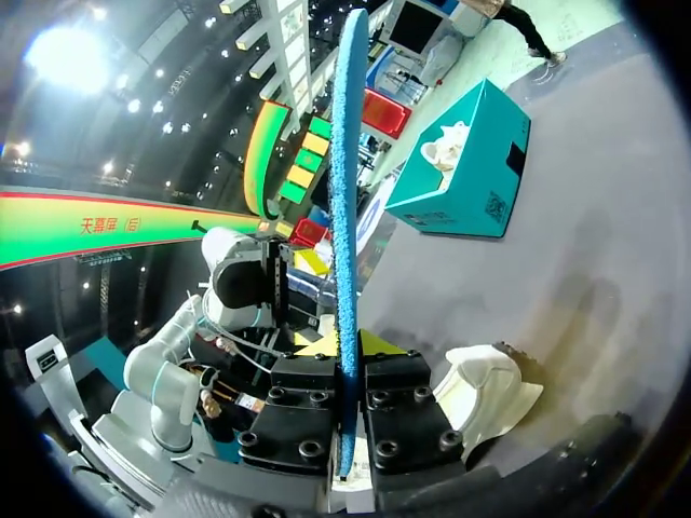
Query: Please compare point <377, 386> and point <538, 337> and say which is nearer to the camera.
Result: The nearer one is point <377, 386>.
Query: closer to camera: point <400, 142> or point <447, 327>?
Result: Point <447, 327> is in front.
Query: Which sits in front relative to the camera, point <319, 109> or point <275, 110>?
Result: Closer: point <275, 110>
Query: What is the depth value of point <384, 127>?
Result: Looks like 6.59 metres.
